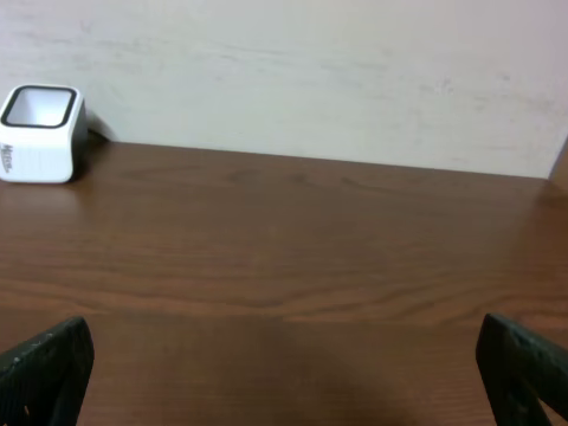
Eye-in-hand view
| the white barcode scanner left-right offset | 27 cm left |
| the white barcode scanner distance from lens | 43 cm |
